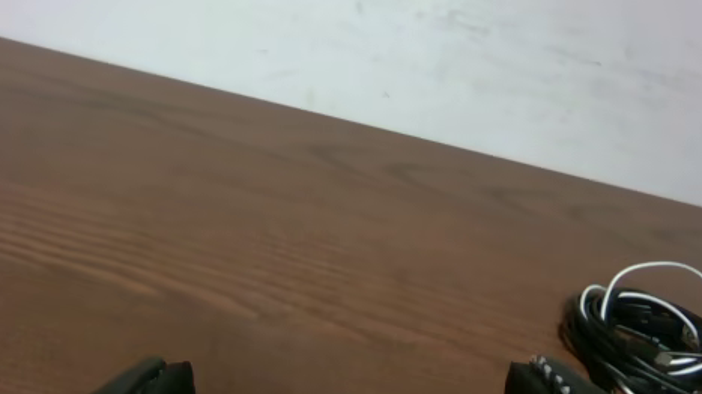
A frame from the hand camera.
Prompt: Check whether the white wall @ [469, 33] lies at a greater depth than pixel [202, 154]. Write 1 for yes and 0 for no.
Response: 1

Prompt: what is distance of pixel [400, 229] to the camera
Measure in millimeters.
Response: 439

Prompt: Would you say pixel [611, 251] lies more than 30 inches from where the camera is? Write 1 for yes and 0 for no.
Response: 0

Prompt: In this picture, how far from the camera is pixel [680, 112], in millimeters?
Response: 582

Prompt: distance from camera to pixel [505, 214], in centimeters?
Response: 50.6

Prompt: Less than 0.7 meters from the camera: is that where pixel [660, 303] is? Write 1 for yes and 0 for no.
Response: 1

